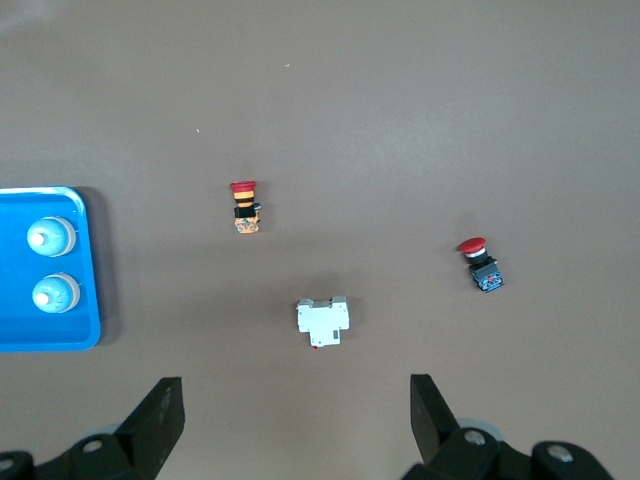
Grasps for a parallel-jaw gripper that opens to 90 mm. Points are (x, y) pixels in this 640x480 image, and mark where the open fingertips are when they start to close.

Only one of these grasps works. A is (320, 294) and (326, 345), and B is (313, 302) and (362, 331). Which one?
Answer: A

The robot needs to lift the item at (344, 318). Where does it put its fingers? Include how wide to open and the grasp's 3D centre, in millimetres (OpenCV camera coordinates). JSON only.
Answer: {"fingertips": [[295, 320], [352, 317]], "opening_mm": 90, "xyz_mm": [3, 123, 615]}

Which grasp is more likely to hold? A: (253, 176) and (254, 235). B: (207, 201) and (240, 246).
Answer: A

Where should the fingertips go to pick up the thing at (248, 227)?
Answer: [[230, 209], [268, 204]]

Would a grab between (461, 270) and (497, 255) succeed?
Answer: Yes

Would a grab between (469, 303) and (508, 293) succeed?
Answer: No

